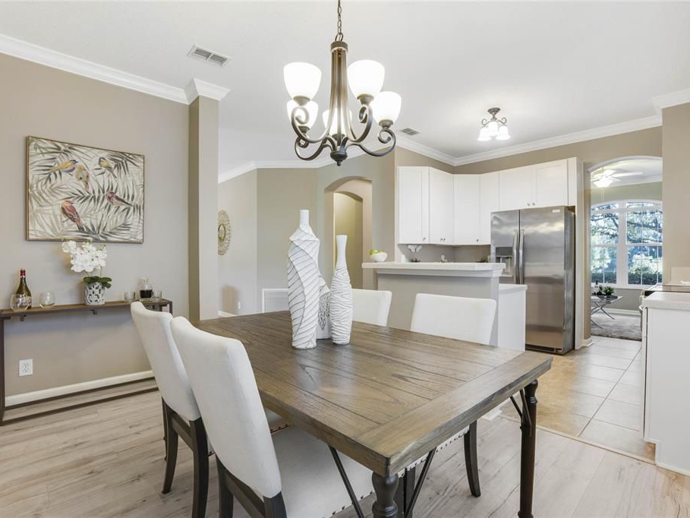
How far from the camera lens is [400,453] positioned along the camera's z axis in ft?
2.35

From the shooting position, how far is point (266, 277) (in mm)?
5834

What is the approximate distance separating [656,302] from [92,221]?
3906 millimetres

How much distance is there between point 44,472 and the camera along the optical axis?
193cm

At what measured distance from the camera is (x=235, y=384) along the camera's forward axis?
87cm

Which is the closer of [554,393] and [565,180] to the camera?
[554,393]

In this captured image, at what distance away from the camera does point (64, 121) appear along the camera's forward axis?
9.49ft

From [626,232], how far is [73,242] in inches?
380

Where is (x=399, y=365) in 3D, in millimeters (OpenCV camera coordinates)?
(200, 384, 1265)

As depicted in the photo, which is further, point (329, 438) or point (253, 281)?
point (253, 281)

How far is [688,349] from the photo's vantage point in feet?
5.65

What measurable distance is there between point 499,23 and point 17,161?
3.53m

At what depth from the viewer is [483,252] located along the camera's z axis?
5132mm

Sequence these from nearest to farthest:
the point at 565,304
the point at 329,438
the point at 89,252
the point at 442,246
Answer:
the point at 329,438 < the point at 89,252 < the point at 565,304 < the point at 442,246

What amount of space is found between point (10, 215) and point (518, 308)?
406 cm

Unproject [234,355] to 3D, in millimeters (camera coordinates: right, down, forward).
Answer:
(-263, 232, 861)

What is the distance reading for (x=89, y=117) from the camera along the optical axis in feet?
9.82

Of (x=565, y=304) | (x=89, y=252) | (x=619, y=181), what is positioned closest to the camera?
(x=89, y=252)

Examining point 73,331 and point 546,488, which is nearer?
point 546,488

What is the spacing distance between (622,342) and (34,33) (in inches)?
270

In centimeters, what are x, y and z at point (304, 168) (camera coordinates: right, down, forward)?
(-64, -148, 582)

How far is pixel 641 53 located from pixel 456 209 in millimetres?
2648

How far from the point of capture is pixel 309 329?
1.50m
